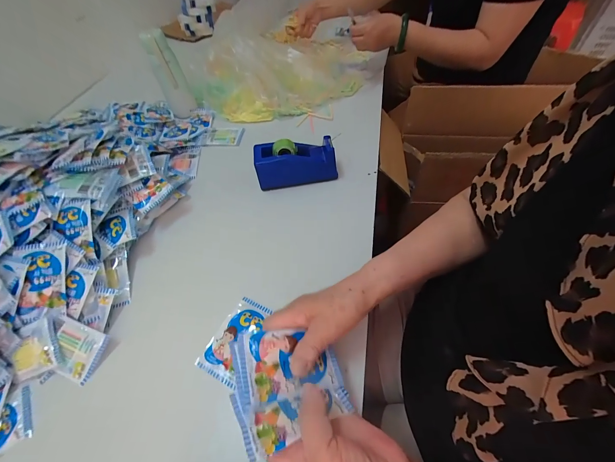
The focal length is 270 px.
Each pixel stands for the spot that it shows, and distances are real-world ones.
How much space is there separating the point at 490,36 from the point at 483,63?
0.186ft

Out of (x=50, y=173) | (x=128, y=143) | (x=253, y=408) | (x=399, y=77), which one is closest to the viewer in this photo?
(x=253, y=408)

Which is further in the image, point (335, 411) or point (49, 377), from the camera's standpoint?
point (49, 377)

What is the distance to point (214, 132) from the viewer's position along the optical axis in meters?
0.656

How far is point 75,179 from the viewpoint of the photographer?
0.427 m

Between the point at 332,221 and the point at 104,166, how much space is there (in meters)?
0.401

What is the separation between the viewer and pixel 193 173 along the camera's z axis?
0.572 metres

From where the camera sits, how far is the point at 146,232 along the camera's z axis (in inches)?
18.87

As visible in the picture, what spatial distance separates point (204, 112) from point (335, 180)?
1.389 ft

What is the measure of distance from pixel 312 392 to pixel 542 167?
292 mm

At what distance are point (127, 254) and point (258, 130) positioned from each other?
399 mm

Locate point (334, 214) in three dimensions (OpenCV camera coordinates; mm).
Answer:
(53, -32, 537)

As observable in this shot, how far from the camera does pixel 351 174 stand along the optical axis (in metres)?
0.536

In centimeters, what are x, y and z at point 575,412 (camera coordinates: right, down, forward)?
(16.4, 11.1, 16.7)

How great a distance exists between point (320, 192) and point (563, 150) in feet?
1.164

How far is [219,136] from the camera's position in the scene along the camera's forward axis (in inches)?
25.42

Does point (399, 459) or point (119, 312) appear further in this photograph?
point (119, 312)

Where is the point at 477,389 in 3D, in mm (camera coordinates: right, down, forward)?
(143, 133, 230)

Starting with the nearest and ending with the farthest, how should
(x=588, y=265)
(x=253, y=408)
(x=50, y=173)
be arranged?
(x=588, y=265) → (x=253, y=408) → (x=50, y=173)

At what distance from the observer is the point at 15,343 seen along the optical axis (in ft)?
1.166

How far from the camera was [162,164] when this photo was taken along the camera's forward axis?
56.8cm

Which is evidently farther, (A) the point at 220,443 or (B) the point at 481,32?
(B) the point at 481,32

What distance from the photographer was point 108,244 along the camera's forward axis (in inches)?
16.70
